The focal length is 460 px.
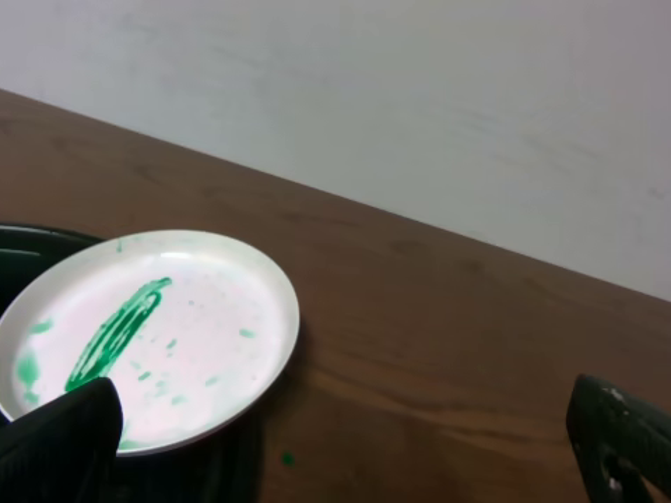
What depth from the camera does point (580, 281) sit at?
1.972ft

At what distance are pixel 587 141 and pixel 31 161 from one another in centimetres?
65.5

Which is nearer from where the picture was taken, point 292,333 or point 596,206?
point 292,333

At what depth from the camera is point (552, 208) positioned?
1.950 ft

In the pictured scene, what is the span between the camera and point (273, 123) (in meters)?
0.618

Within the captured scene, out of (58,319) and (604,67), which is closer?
(58,319)

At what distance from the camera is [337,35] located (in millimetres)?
551

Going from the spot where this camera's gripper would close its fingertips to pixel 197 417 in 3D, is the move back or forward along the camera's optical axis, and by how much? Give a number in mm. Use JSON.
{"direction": "forward", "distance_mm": 168}

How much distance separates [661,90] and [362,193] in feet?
1.218

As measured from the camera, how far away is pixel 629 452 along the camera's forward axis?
0.250ft

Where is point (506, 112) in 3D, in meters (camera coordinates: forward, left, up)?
(0.554, -0.210, 0.171)

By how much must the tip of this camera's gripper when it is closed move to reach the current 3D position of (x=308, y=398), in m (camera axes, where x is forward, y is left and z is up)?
(0.222, 0.019, -0.069)

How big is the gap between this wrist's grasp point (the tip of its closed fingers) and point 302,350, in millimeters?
269

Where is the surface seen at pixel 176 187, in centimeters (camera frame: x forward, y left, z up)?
(54.6, 19.1, 7.7)

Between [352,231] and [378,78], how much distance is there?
0.193 meters

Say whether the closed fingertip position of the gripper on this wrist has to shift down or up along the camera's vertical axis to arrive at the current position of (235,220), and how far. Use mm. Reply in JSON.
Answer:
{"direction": "up", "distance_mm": 70}

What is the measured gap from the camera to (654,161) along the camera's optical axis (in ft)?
1.781

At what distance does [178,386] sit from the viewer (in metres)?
0.278

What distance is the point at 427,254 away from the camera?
0.555 metres

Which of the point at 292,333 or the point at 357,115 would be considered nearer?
the point at 292,333

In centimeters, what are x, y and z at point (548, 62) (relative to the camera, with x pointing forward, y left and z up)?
(52.0, -24.6, 21.9)

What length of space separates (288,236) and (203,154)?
235 millimetres

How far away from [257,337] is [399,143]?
0.375 m

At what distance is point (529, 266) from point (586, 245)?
86mm

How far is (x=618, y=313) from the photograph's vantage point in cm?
54.8
